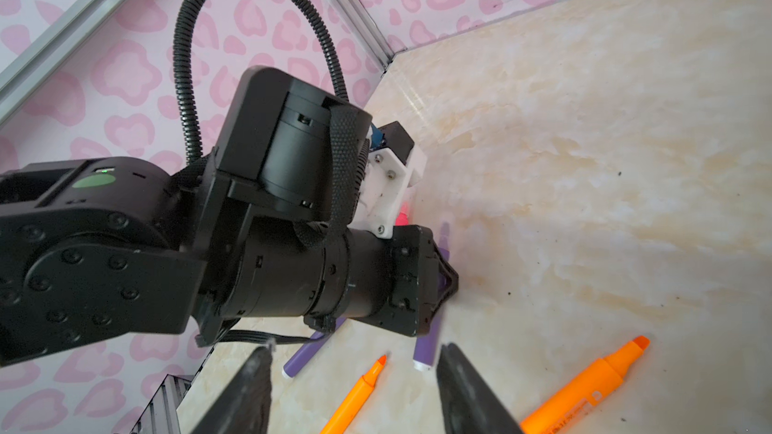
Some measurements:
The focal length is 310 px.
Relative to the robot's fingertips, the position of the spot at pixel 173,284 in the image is higher.
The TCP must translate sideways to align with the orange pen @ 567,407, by 12.9 centimeters to the right.
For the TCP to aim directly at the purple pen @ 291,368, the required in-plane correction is 6.5 centimeters to the left and 23.9 centimeters down.
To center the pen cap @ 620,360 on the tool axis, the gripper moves 15.9 centimeters to the right and 8.1 centimeters down.
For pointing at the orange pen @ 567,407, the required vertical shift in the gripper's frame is down.
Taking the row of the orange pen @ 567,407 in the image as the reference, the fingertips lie above it.
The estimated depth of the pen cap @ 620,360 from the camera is 18.3 centimeters.
